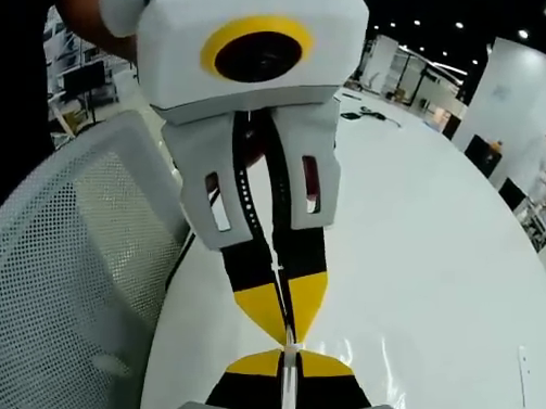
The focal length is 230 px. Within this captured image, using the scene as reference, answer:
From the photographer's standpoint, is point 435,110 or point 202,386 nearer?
point 202,386

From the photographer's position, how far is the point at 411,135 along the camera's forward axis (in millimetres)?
870

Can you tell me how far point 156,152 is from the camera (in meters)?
0.249

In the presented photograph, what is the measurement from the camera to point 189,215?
0.116 meters

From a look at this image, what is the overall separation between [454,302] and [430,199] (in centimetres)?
28.3

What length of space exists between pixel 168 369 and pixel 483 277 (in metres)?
0.540

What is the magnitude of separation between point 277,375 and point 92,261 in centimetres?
19.8

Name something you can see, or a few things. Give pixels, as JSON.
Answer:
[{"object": "white mesh chair", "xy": [59, 277]}]

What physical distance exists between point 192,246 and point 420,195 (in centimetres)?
48.3

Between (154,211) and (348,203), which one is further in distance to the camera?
(348,203)

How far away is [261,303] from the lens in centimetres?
12.2

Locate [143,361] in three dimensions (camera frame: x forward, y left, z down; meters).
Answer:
(0.157, 0.130, 0.144)

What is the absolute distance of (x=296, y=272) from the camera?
12.3 cm

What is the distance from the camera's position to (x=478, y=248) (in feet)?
1.183

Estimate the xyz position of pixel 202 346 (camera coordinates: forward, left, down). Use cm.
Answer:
(17.0, 6.6, 12.4)

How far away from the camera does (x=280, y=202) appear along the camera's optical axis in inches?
4.86

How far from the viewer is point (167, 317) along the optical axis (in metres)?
0.183

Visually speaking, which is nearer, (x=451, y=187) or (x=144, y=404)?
(x=144, y=404)
